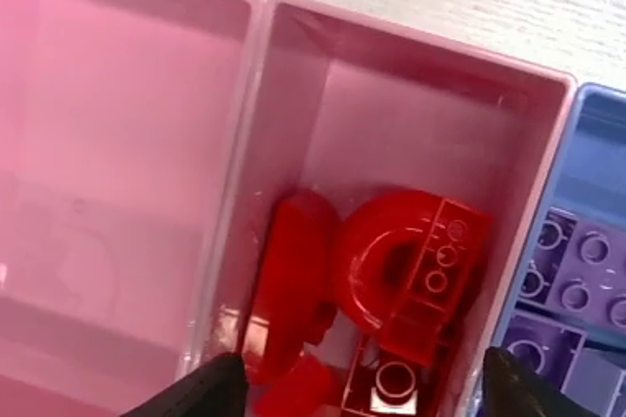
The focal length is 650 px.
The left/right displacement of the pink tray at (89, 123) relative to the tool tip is 10.0 cm left.
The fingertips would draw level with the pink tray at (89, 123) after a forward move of 10.9 cm.
